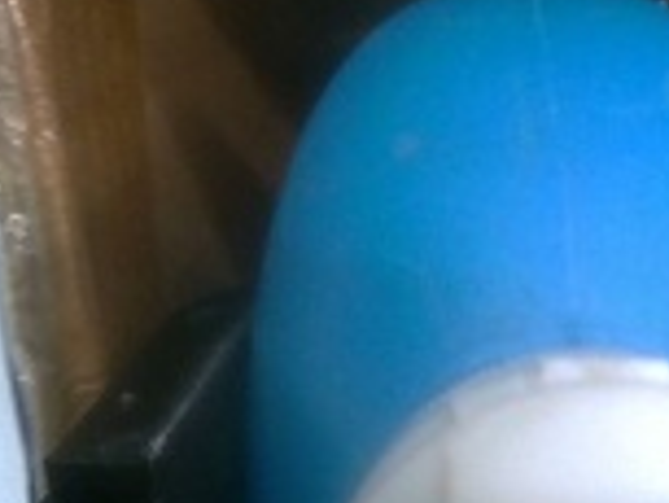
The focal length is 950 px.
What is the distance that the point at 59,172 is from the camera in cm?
9.0

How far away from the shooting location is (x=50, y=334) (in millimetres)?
88

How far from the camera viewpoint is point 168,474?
0.231 ft

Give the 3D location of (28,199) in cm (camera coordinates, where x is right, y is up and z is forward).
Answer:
(-2.6, 0.4, 8.8)

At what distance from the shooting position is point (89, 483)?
6.9cm

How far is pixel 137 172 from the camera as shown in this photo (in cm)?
10.7

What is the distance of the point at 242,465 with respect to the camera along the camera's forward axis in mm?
85

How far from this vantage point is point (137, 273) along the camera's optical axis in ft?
0.294

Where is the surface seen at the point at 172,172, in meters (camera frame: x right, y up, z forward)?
(-0.018, 0.009, 0.113)

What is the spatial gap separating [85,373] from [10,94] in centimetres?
2.5

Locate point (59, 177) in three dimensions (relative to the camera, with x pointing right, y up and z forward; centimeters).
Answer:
(-2.4, 0.6, 9.0)

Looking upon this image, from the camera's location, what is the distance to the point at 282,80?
6.63 inches

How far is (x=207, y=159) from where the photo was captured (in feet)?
0.430
